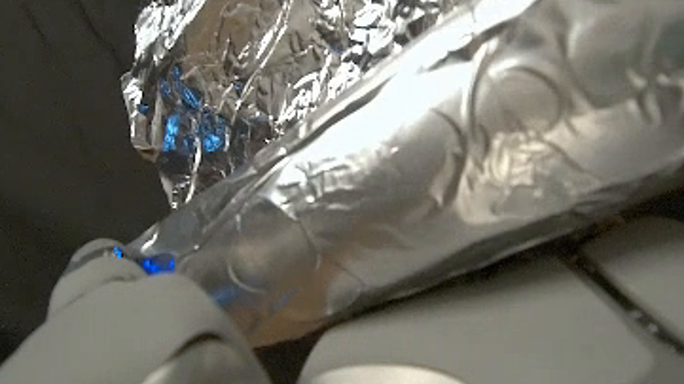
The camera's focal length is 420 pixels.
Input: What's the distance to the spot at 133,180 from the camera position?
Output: 55.7 cm
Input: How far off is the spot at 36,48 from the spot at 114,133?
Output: 17.4 cm
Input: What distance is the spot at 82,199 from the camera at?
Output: 55.8 cm
